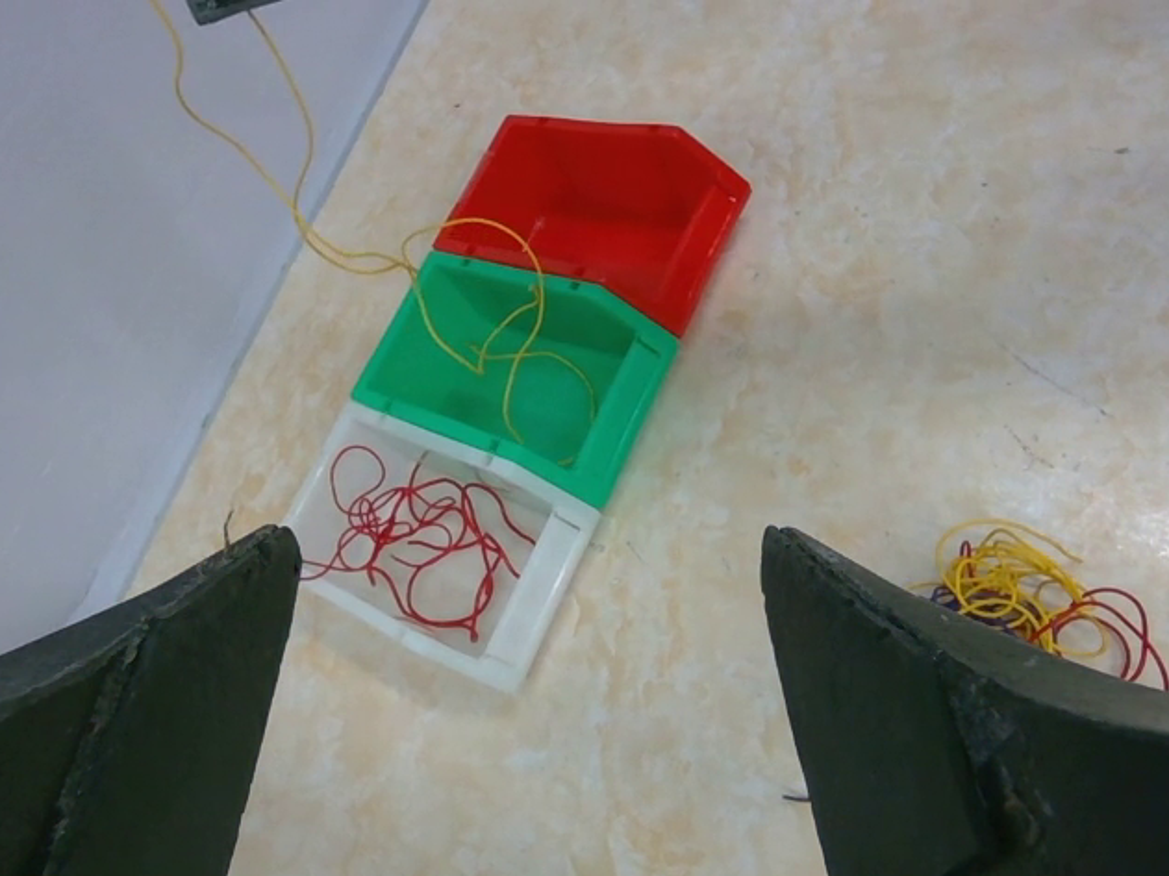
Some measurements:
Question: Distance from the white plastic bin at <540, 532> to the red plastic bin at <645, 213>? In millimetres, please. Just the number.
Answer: 247

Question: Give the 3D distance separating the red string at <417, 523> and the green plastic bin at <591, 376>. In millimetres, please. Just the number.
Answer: 157

